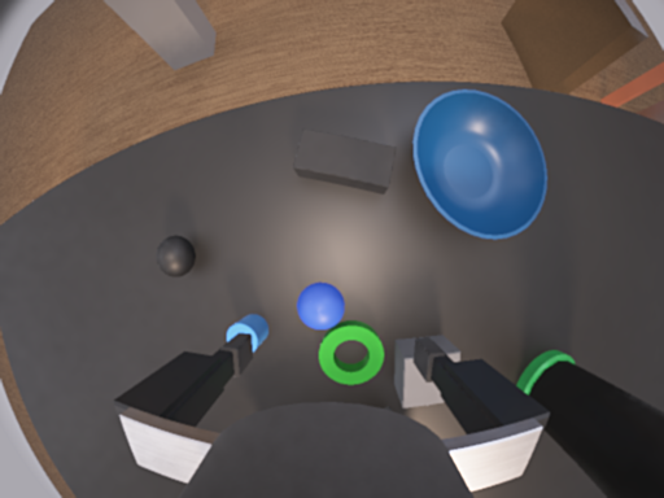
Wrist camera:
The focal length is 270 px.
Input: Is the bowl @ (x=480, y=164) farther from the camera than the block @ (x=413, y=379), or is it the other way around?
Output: the bowl
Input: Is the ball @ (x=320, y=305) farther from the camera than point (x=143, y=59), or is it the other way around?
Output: point (x=143, y=59)
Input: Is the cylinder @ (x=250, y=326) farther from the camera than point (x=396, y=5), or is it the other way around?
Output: point (x=396, y=5)
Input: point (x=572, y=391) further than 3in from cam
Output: yes
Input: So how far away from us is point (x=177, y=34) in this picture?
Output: 0.811m
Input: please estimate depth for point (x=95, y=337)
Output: 0.263m
